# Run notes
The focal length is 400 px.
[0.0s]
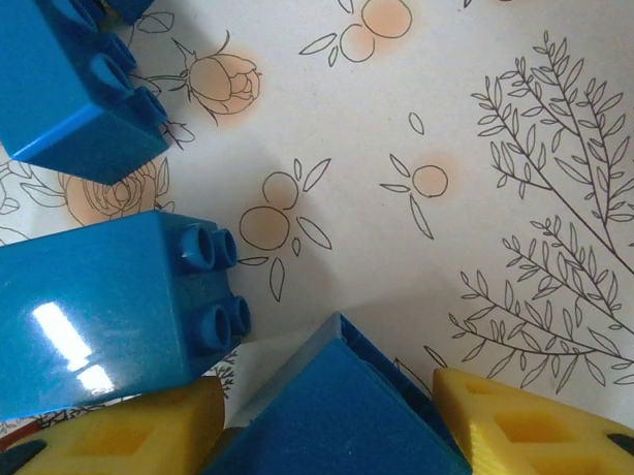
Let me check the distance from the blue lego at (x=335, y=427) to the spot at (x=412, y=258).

About 44 mm

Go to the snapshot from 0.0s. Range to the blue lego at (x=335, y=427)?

About 69 mm

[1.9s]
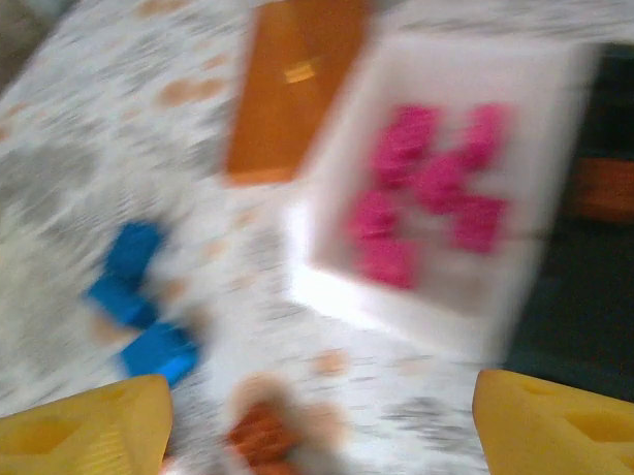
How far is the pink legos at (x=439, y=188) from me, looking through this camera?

About 256 mm

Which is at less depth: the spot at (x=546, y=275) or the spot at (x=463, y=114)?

The spot at (x=546, y=275)

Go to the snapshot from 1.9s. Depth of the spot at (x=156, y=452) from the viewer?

About 86 mm

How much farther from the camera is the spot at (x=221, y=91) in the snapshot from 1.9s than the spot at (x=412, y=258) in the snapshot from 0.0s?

305 mm

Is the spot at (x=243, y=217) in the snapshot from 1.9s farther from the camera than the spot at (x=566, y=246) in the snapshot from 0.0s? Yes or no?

Yes

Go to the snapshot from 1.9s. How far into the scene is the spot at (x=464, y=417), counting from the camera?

About 225 mm

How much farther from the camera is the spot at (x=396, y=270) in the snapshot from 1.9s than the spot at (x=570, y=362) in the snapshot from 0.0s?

145 mm

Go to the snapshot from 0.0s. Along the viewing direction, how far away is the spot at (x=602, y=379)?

About 93 mm

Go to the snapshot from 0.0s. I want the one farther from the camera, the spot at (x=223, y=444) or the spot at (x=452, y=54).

The spot at (x=452, y=54)

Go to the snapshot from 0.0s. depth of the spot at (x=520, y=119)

About 97 mm

